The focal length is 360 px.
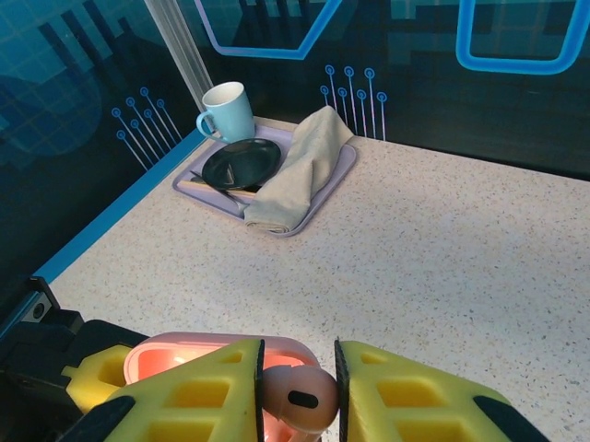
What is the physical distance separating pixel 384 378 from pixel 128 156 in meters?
0.79

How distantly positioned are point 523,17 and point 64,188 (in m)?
0.75

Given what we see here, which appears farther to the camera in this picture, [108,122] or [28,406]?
[108,122]

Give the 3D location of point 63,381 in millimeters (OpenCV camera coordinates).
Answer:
(-76, 51, 116)

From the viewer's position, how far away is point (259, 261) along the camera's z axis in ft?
1.75

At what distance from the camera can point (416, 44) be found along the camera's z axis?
1.619 feet

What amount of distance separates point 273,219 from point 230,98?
1.002 feet

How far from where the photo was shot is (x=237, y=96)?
2.140 ft

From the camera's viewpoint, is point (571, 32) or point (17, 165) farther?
point (17, 165)

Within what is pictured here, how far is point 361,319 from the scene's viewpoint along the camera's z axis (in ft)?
1.43

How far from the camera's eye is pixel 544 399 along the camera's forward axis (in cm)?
34.0

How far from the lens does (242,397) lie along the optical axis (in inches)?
2.46

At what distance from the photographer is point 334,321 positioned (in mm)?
444

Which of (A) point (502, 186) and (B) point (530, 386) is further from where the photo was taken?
(A) point (502, 186)

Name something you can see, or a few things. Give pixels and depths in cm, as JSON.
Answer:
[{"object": "pink earbud", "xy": [293, 398], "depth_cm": 8.2}]

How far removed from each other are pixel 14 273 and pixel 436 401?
77.8cm

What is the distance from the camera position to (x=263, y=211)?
550 mm

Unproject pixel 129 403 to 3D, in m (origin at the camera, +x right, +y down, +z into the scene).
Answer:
(-0.028, 0.030, 0.060)
